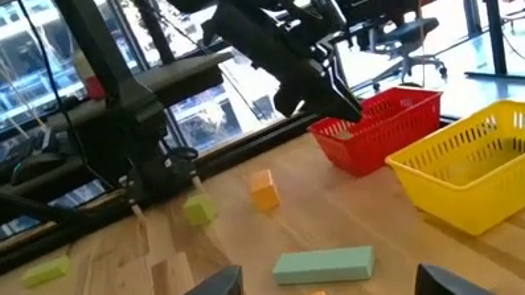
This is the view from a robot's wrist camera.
Q1. Is the orange cube at (263,188) to the right of the robot's fingers?
Options: No | Yes
A1. No

Q2. Is it true that advancing the gripper 600 mm would make its fingertips overshoot the orange cube at (263,188)?
Options: No | Yes
A2. Yes

